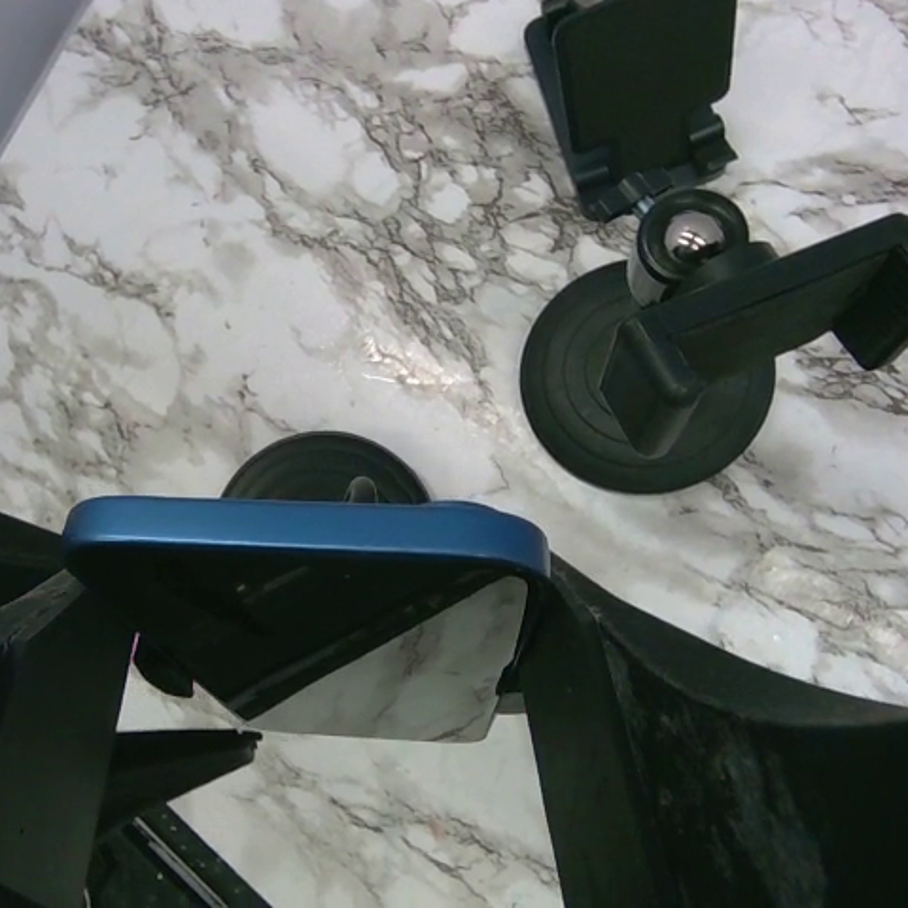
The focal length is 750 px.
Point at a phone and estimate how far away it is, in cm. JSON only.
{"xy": [326, 619], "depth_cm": 12.3}
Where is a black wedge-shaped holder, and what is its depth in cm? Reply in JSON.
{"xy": [634, 74], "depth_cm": 30.1}
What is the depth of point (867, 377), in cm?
32.7
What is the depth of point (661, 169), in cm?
35.3
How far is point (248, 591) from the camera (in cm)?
11.4
